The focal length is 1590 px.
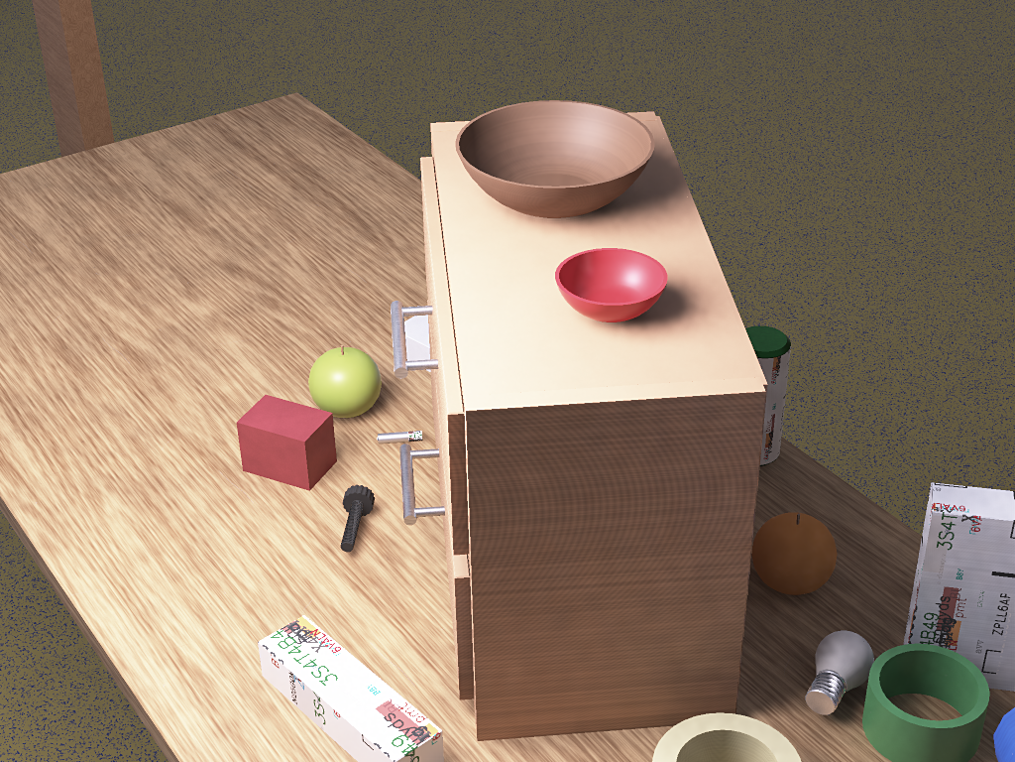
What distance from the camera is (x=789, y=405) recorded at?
127.55 inches

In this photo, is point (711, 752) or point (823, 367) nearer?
point (711, 752)

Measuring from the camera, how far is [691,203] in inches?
52.07

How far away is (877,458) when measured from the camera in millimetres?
3088

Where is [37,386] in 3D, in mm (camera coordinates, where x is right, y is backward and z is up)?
(-497, -1683, -6)

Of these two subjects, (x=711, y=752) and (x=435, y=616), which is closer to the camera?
(x=711, y=752)

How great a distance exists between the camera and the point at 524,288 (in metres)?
1.214

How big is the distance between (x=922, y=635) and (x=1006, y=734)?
192mm

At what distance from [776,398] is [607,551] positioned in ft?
1.319

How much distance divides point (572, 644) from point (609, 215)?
35.1 centimetres

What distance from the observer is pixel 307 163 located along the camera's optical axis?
6.918ft

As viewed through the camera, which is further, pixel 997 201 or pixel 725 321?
pixel 997 201

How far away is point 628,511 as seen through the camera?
1144mm

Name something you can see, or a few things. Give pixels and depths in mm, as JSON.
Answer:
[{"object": "bulb", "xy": [839, 670], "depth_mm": 1269}, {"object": "battery", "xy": [399, 437], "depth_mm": 1585}]

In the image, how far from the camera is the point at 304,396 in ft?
5.449

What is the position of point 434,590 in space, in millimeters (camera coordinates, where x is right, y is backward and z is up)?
(-64, -1409, -185)

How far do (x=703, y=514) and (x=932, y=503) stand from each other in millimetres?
198

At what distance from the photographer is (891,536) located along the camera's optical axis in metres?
1.462
